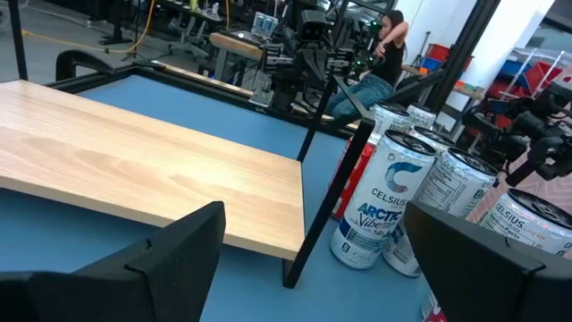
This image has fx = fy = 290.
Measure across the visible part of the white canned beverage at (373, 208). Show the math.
True span ≈ 15.9 cm
Edge pixels: (344, 262), (413, 138)
Span in pixels = √((413 − 344)² + (262 − 138)²) = 142 px
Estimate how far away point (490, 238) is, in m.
0.073
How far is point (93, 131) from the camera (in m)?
0.326
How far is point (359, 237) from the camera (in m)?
0.321
